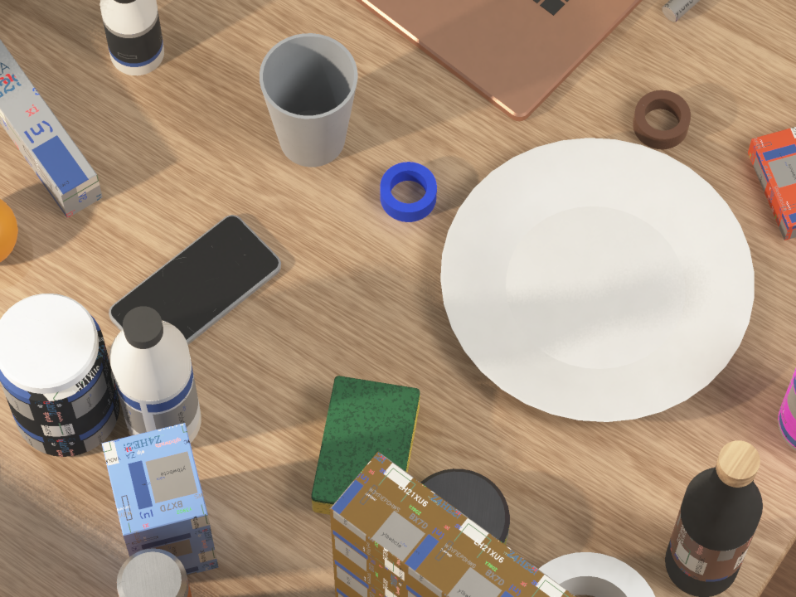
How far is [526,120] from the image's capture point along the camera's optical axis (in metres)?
2.129

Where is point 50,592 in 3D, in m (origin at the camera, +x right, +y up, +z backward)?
(-0.280, -0.237, -1.946)

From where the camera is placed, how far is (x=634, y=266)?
206.5 cm

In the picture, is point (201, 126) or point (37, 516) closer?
point (37, 516)

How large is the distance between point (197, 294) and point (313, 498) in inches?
8.63

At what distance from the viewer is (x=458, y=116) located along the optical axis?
2.130 metres

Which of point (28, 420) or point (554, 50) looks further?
point (554, 50)

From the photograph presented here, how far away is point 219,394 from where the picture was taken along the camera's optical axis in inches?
79.48

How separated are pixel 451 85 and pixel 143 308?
0.436m

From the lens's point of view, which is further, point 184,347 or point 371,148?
point 371,148

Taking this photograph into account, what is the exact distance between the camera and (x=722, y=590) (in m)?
1.943

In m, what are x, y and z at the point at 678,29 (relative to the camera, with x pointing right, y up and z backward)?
(0.252, 0.242, -2.169)

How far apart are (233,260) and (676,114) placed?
0.412 m

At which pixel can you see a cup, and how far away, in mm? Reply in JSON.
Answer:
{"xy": [309, 89], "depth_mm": 2103}

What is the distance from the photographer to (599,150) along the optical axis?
6.865ft

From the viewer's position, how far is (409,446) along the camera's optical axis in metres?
1.964

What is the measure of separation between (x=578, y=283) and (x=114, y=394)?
0.405 meters

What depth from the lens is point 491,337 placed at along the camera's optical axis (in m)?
2.027
